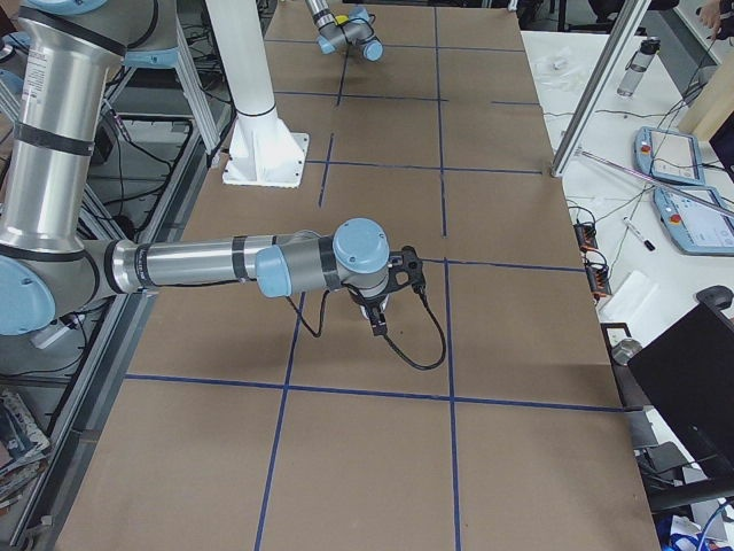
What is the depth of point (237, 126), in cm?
137.2
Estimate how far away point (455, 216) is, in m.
1.343
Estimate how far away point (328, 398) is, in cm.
100.6
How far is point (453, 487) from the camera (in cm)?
90.3
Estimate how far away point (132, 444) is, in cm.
94.9
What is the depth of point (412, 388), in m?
1.021
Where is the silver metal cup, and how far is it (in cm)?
(625, 349), 109.9 cm
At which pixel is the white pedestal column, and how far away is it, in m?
(262, 150), 1.370 m
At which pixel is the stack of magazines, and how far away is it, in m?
(23, 445), 1.520 m
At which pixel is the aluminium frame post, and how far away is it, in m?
(630, 20), 1.016 m
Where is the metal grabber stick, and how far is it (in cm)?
(611, 164), 163.1 cm
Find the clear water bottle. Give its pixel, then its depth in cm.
(640, 61), 181.1 cm
